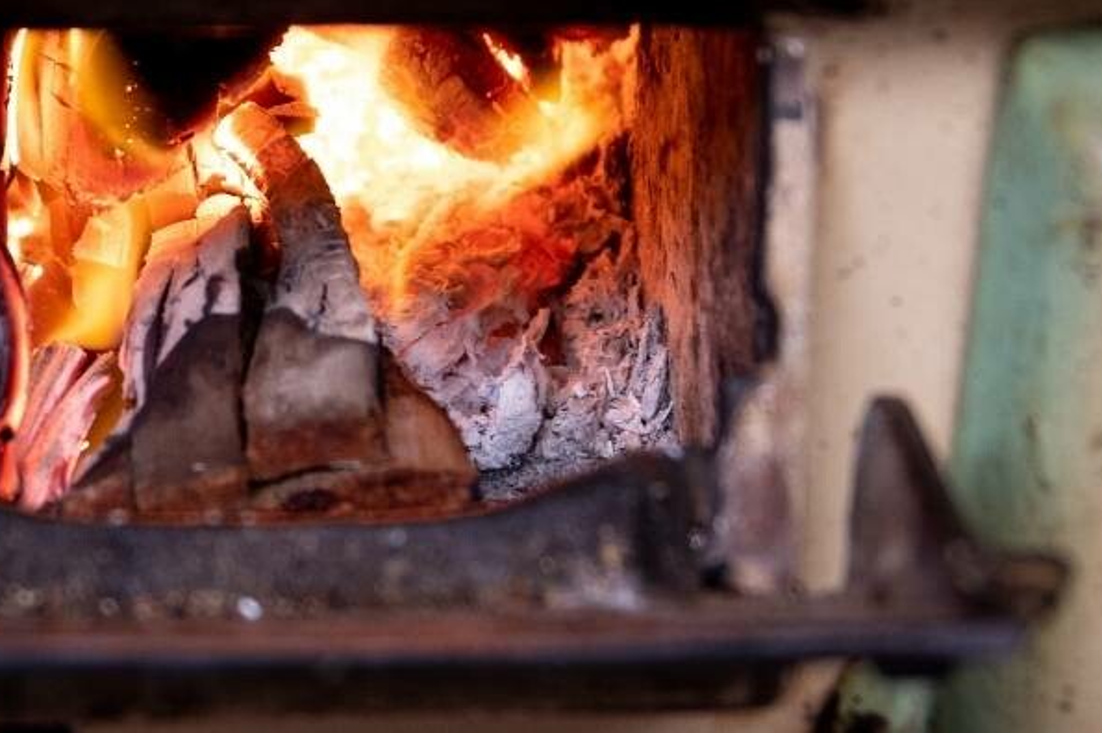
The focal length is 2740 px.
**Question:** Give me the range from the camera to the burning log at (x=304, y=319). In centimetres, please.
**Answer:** approx. 72.0 cm

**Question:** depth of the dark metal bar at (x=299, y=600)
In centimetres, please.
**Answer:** approx. 60.3 cm

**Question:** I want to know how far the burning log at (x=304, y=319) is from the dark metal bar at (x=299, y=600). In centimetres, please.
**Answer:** approx. 13.0 cm

